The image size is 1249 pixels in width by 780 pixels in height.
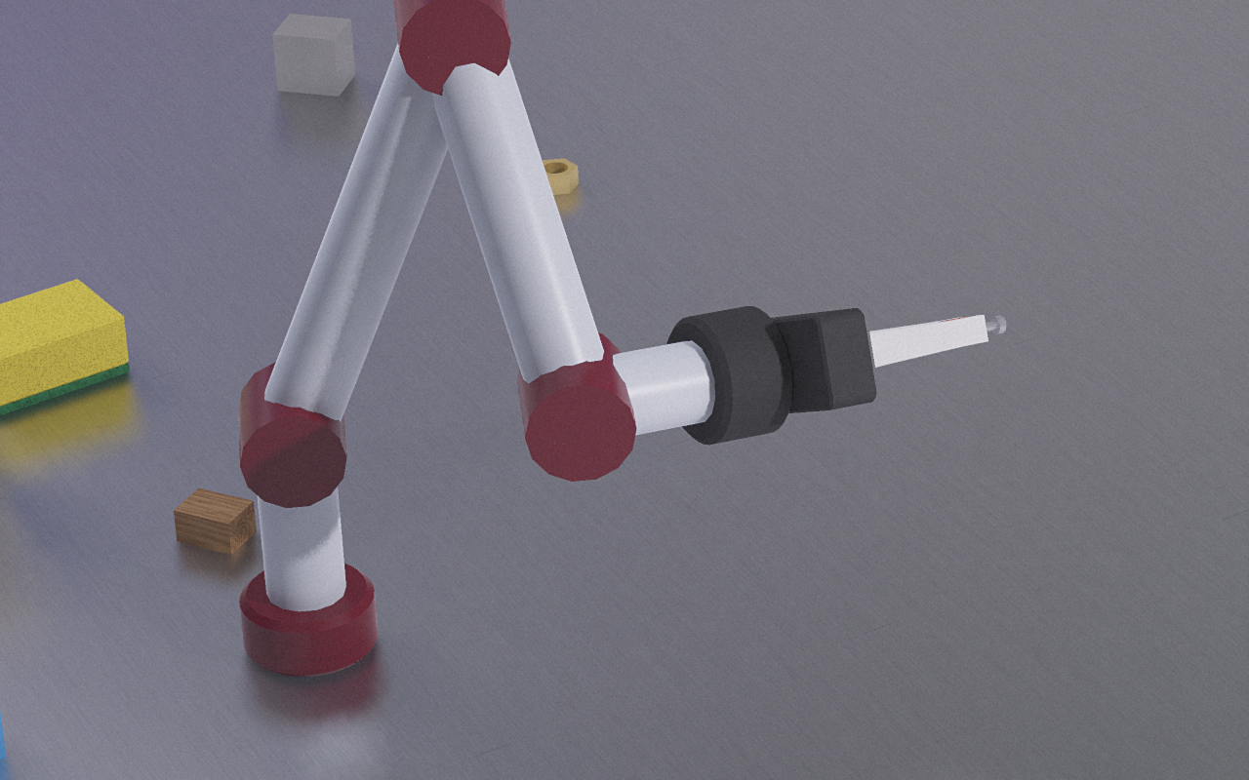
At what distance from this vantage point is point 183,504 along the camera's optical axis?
2.480 m

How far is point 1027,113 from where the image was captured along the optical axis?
292.2 centimetres

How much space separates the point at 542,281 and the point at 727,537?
0.325m

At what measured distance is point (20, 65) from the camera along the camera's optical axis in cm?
305.3

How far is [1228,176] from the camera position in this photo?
9.282ft

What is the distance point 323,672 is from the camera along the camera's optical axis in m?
2.352

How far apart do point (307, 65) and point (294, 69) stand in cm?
1.1

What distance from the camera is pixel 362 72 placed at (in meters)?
3.020

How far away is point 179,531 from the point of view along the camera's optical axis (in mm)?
2481

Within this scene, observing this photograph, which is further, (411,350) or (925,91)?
(925,91)

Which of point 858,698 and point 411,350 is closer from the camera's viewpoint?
point 858,698

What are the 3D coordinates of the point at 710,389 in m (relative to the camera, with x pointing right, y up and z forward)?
(0.044, 0.000, 2.224)

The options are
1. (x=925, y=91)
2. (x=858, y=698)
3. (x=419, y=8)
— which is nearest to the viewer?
(x=419, y=8)

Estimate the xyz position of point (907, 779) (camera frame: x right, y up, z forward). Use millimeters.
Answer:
(147, -203, 2249)

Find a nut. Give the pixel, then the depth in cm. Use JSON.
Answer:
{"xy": [561, 175], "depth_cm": 283.9}

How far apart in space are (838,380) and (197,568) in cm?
44.4

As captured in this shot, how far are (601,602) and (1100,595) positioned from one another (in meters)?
0.277

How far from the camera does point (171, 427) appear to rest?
259.9 cm
